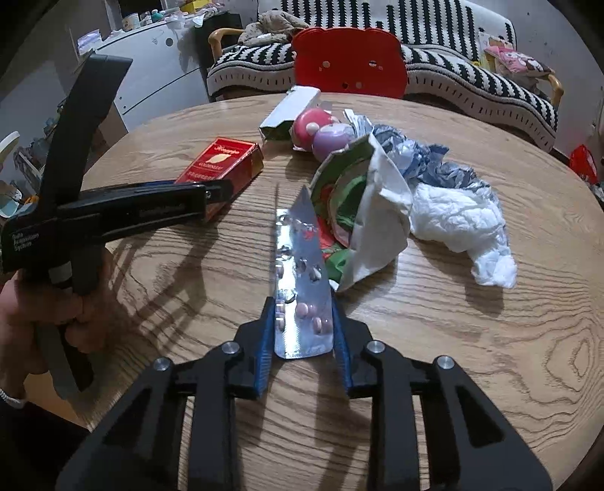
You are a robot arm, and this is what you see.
Q1. Verify: the point at x=186, y=354 has smaller depth from the camera than the point at x=363, y=102.
A1. Yes

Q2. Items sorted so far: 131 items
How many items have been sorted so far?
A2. A total of 131 items have been sorted so far.

Q3. is the point at x=339, y=425 more distant from the lens than the point at x=481, y=239
A3. No

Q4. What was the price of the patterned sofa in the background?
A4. The photo cannot show that.

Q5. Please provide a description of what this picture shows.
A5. A gripper holds a silver blister strip over a wooden table on which a red box, crumpled paper and other small items rest, while a hand grasps a black device at the left and a black-and-white patterned sofa stands in the background.

Q6. Compute the depth of the white tissue at x=461, y=223 in camera coordinates. Reply in plain English.
A6. The white tissue at x=461, y=223 appears at a camera distance of 123 millimetres.

